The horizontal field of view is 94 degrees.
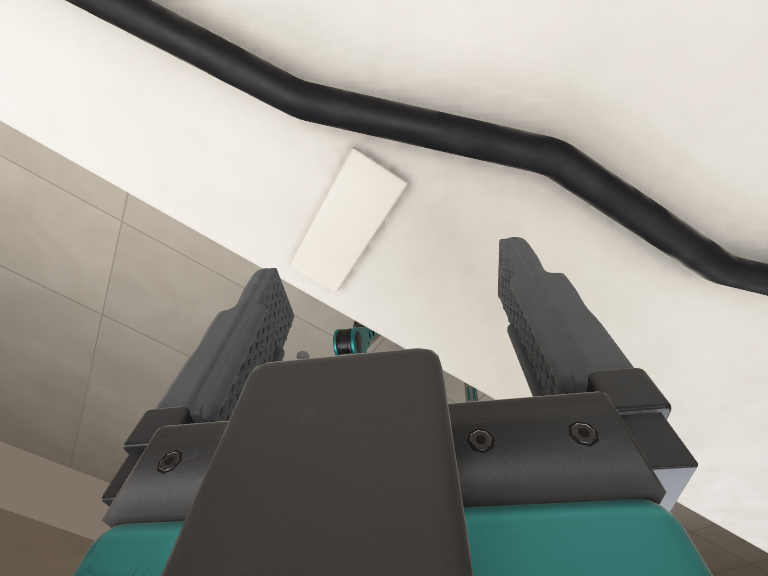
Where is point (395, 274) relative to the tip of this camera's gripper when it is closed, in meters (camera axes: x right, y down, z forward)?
(0.008, -0.008, 0.152)

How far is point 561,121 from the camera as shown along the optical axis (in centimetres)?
23.4

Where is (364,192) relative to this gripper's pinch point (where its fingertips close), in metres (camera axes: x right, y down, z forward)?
(-0.017, -0.069, 0.110)

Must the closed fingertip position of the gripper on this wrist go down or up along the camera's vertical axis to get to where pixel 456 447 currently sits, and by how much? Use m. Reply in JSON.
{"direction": "down", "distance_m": 0.032}

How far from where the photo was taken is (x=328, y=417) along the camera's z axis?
1.87 inches

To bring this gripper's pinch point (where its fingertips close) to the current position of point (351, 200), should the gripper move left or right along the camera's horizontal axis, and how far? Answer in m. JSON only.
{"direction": "left", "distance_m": 0.027}

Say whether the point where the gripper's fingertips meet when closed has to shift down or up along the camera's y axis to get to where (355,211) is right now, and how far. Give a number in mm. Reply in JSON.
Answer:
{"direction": "up", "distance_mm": 56}

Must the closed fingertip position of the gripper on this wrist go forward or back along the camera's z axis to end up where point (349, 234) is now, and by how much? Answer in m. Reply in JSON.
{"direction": "forward", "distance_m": 0.130}

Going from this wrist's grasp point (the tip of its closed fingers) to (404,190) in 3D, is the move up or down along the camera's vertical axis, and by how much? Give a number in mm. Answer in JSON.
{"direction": "up", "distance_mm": 70}

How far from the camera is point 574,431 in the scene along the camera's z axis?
6.3 cm

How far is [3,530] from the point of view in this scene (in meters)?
2.627

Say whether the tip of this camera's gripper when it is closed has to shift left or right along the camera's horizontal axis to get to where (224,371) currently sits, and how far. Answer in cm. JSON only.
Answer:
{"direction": "left", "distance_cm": 5.0}

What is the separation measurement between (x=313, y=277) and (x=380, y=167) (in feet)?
0.373

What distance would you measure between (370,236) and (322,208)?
44 millimetres

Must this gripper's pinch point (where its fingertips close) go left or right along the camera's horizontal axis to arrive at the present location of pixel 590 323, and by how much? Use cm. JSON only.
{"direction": "right", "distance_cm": 5.4}

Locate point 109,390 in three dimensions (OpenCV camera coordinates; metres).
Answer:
(-1.349, 0.504, 1.748)

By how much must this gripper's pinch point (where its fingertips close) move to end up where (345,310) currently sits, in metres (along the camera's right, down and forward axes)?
(-0.039, 0.025, 0.179)

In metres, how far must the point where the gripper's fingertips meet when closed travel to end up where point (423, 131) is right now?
0.107

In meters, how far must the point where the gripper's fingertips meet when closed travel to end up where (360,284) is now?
0.163

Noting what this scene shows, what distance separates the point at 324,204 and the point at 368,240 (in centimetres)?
4.5
